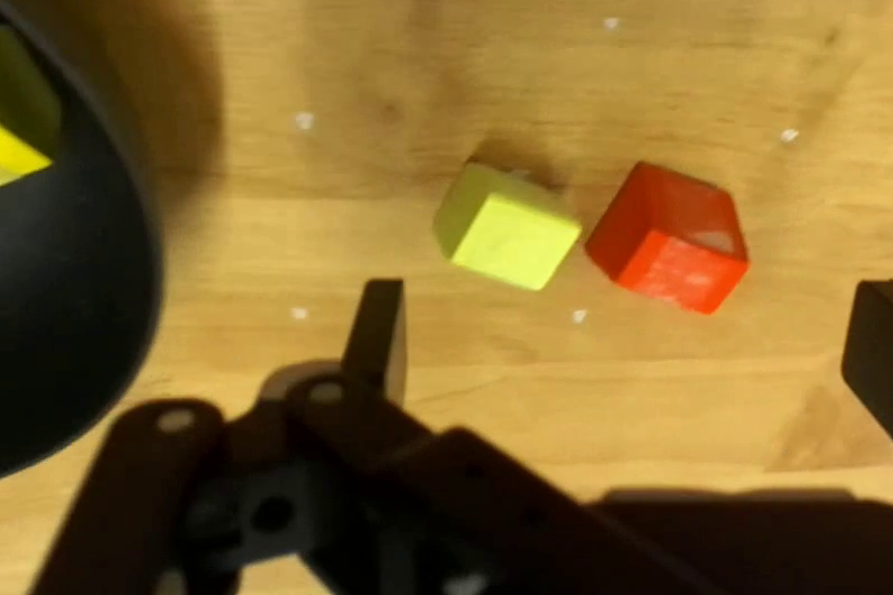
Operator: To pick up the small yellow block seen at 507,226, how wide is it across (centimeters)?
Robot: ~4.3 cm
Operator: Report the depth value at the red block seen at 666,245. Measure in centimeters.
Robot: ~26.2 cm
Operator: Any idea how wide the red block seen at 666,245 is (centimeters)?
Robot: ~4.9 cm
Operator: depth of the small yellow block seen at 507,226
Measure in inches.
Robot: ~9.8 in
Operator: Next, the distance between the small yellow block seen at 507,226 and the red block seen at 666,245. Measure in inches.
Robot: ~2.1 in
